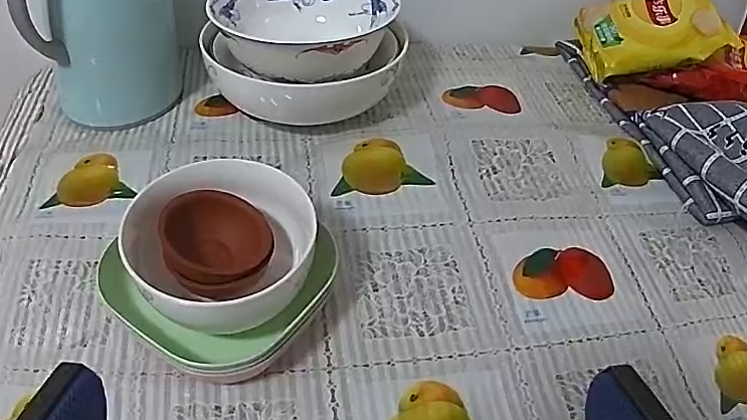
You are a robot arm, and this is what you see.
Q1. I'd like to know the width of the white bowl at pixel column 281, row 196. Measure in centimeters. No need to be exact. Number only.
A1. 12

Q2. Compare the depth of the blue-patterned bowl at pixel column 292, row 19 and the white bowl at pixel column 281, row 196; which is closer to the camera?
A2. white bowl

